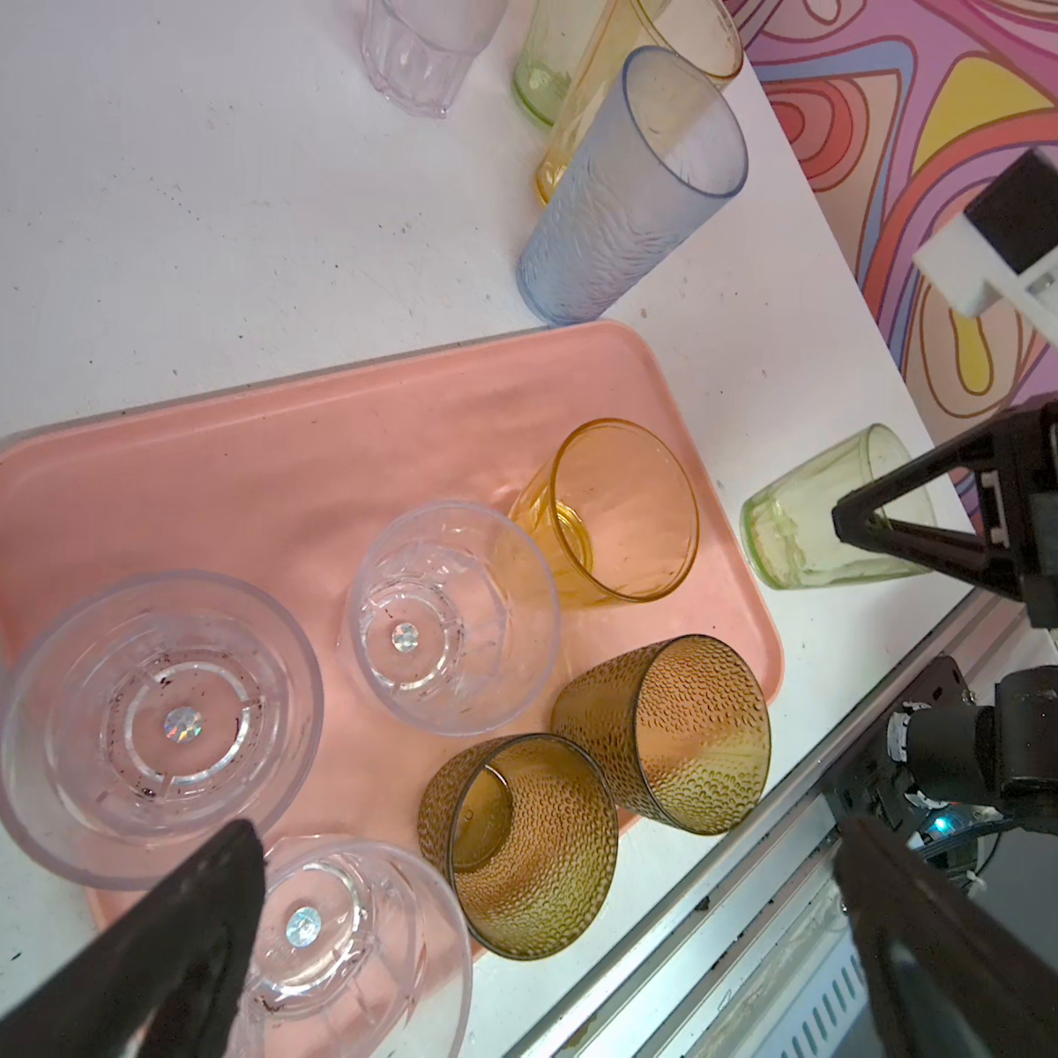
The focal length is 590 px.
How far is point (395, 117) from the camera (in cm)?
39.2
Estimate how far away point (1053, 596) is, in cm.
20.6
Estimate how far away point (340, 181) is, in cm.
35.8
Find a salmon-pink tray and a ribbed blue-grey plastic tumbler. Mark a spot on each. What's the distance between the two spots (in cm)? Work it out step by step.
Salmon-pink tray: pixel (254, 487), depth ≈ 28.3 cm
Ribbed blue-grey plastic tumbler: pixel (659, 163), depth ≈ 28.3 cm
Difference across the image ≈ 24.1 cm
Depth difference = 28.3 − 28.3 = 0.0 cm
Total distance = √(difference across the image² + depth difference²) = √(24.1² + 0.0²) = 24.1 cm
